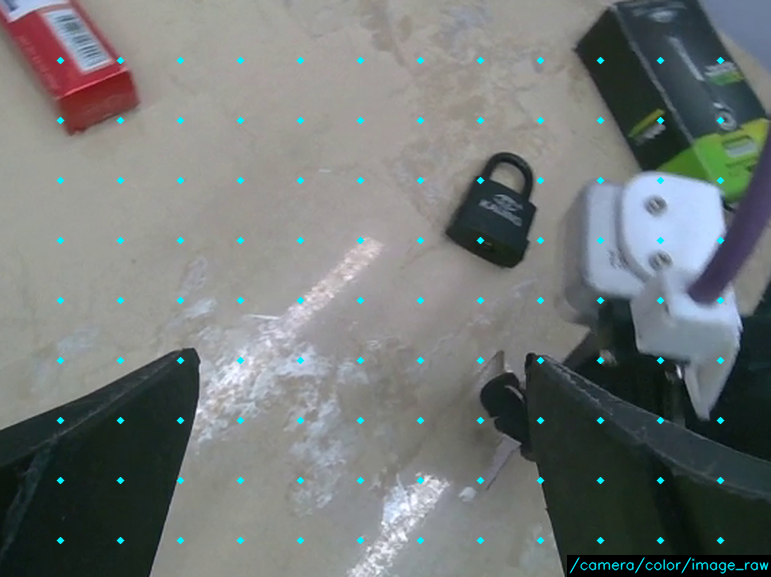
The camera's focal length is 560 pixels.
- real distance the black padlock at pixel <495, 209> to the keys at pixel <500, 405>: 143 millimeters
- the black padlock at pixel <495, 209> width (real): 50 millimeters
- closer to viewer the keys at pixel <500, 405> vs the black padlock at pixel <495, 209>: the keys
